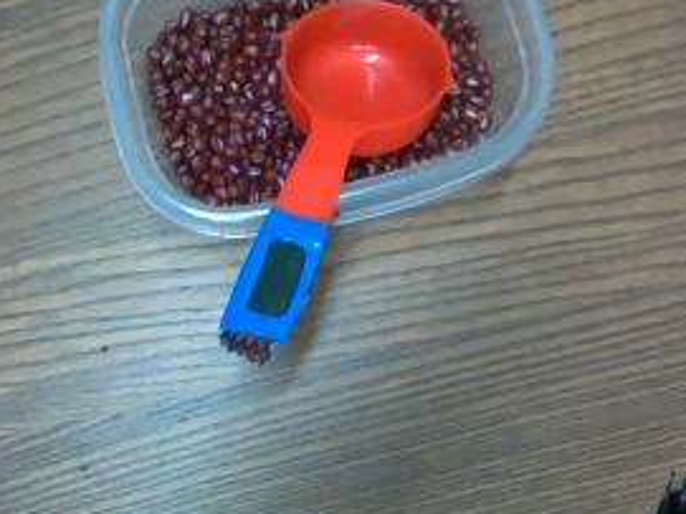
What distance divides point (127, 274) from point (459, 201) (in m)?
0.149

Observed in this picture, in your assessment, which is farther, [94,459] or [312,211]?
[94,459]

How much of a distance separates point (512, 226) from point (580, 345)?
58 mm

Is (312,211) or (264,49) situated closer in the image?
(312,211)

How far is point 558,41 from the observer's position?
0.378m

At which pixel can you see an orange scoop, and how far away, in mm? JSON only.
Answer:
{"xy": [365, 77], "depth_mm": 336}

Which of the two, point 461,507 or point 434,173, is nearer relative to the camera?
point 434,173

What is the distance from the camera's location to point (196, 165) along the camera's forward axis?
324mm

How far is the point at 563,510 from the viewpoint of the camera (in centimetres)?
35.6

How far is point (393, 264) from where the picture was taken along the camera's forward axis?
362mm

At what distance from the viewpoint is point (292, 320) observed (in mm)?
265

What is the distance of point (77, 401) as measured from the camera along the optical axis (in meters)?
0.347

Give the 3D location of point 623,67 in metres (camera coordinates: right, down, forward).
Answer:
(0.124, -0.085, 0.378)

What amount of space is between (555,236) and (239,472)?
0.169 metres

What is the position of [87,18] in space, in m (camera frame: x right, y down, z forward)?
(-0.118, -0.110, 0.366)

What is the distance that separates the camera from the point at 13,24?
1.192 ft

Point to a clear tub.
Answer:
(517, 3)

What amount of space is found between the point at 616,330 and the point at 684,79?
0.116 metres

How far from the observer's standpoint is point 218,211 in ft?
0.936
